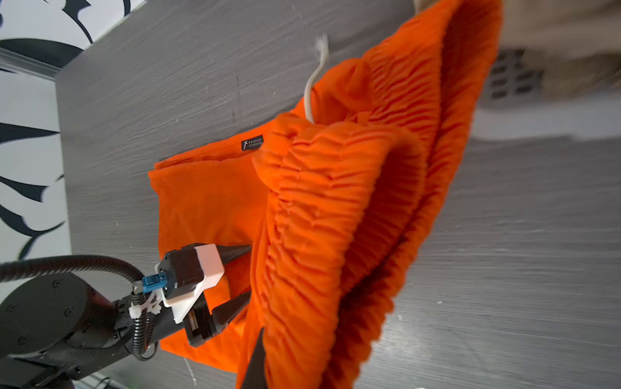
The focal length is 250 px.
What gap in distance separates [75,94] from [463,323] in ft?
2.829

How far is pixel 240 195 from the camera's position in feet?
1.100

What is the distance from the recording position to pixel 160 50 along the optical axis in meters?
0.433

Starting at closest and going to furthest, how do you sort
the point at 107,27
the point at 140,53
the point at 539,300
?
the point at 539,300
the point at 140,53
the point at 107,27

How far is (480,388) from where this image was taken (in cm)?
22.8

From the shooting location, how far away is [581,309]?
20.0cm

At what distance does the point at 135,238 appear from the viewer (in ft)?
1.555

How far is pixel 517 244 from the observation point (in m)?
0.218

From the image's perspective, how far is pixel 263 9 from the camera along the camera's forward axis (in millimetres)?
335

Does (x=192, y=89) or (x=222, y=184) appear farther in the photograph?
(x=192, y=89)

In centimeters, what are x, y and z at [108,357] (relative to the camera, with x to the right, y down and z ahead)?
(-19.3, 14.6, 21.8)

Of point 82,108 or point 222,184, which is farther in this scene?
point 82,108

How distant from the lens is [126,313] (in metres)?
0.231

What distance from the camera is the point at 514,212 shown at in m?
0.219

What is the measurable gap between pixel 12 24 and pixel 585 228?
38.07 inches

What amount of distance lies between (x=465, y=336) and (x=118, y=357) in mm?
335

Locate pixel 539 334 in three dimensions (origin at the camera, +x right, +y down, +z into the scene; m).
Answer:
(0.192, 0.111, 0.211)

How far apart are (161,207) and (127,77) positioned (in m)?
0.272

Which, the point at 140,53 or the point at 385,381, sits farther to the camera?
the point at 140,53

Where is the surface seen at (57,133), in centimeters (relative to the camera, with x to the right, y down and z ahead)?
(-71.4, -16.1, 66.3)

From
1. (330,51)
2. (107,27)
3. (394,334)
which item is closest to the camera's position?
(394,334)

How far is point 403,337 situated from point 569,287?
14.1 centimetres

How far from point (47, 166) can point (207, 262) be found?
2.508ft
